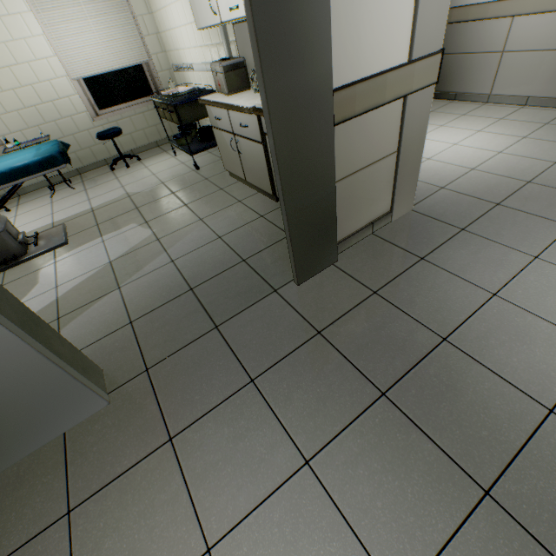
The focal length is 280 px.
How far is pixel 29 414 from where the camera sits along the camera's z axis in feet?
4.54

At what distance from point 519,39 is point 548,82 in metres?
0.68

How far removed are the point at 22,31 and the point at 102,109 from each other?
123 cm

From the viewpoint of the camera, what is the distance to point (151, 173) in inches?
176

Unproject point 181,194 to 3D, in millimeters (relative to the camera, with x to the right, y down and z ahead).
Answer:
(-1282, -1110, 3680)

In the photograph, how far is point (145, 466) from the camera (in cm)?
137

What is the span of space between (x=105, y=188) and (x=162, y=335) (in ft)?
11.6

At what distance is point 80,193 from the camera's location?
14.3 feet

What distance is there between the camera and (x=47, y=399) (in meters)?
1.40

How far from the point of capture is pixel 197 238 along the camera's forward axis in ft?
9.22

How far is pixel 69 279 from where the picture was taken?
8.75 feet

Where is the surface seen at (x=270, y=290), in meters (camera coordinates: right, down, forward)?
(-0.06, 0.10, 2.10)

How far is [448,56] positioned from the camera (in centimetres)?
432

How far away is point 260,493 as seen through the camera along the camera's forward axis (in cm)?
121

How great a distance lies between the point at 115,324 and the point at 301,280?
145 centimetres

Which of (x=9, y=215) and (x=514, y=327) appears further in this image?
(x=9, y=215)

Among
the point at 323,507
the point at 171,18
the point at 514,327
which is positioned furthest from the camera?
the point at 171,18

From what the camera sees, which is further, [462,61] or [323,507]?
[462,61]

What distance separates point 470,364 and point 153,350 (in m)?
1.90

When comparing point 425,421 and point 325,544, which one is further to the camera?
point 425,421

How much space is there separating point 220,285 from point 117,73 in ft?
16.3

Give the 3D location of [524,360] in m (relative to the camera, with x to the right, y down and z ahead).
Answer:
(1.26, 0.42, 1.43)

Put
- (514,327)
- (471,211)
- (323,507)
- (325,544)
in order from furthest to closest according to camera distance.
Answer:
1. (471,211)
2. (514,327)
3. (323,507)
4. (325,544)
